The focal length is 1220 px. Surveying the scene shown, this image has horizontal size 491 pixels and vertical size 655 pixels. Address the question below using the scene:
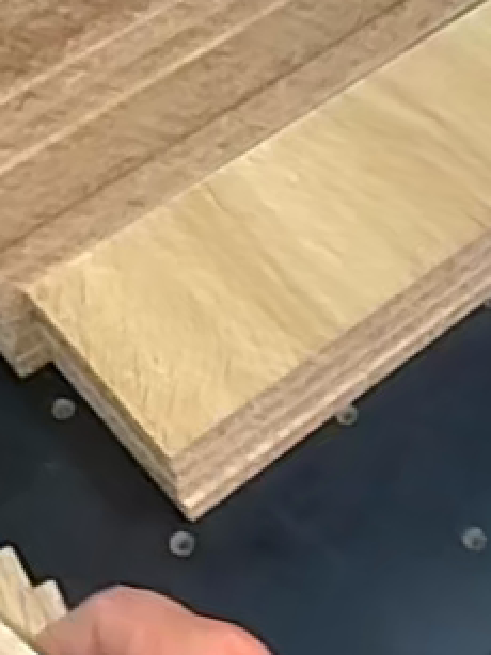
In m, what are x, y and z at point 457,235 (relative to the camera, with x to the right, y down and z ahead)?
(0.081, -0.035, 0.462)

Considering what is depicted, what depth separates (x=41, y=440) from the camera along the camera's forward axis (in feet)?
1.59

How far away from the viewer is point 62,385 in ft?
1.62

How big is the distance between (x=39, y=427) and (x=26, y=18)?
0.572ft

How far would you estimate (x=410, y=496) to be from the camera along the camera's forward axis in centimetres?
46.4

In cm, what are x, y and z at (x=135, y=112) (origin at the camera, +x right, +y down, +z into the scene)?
(-3.8, -7.5, 43.1)

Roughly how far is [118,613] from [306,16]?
23.4 centimetres

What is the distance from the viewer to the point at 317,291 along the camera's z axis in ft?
1.48

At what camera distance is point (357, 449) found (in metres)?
0.47

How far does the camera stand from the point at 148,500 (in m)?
0.47

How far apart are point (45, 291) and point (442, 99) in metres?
0.18

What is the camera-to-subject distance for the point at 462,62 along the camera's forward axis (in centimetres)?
50.6

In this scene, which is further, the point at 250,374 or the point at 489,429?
the point at 489,429

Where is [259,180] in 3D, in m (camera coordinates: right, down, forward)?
(0.006, -0.058, 0.479)

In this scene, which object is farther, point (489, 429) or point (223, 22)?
point (489, 429)

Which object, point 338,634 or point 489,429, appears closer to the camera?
point 338,634

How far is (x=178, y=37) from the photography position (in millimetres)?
424

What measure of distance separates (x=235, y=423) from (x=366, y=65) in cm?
16.9

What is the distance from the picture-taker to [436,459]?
0.47 metres

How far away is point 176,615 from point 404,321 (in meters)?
0.17

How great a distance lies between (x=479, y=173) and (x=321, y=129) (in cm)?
6.7
